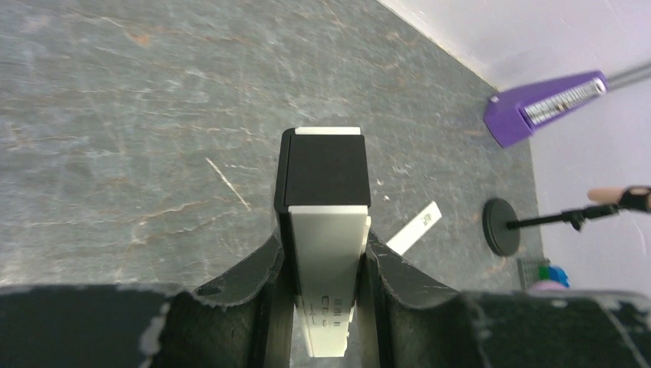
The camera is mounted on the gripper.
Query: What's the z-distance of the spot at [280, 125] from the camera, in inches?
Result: 15.8 in
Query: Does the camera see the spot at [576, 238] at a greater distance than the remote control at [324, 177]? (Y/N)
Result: Y
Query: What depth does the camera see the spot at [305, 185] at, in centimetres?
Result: 8.1 cm
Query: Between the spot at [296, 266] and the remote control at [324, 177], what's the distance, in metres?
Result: 0.034 m
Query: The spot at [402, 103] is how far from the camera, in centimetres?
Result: 55.3 cm
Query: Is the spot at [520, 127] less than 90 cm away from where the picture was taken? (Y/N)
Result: Y
